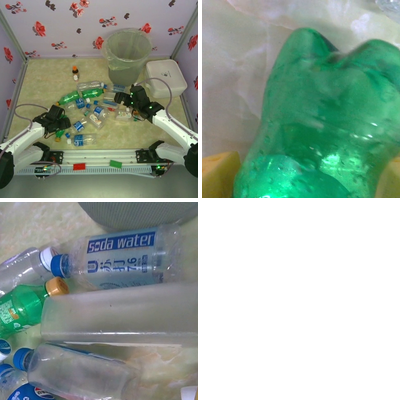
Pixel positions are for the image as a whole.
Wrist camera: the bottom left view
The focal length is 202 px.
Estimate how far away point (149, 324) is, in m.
0.177
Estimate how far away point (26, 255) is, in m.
0.285
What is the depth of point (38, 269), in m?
0.285
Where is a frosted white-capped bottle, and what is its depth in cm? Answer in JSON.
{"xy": [130, 315], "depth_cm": 18.6}
